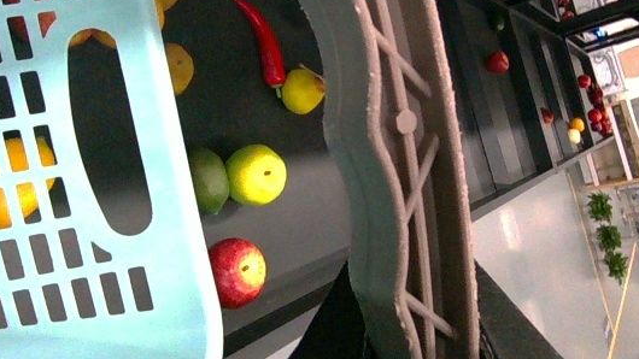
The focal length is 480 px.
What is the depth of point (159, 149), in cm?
23.6
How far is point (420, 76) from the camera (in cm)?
7.2
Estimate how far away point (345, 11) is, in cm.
6.8
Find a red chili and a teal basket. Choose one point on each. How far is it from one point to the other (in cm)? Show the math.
Red chili: at (271, 62), depth ≈ 70.7 cm
Teal basket: at (100, 323), depth ≈ 25.0 cm
Offset across the image ≈ 21.3 cm
Depth offset = 70.7 - 25.0 = 45.7 cm
Distance = √(offset across the image² + depth offset²) = √(21.3² + 45.7²) = 50.4 cm
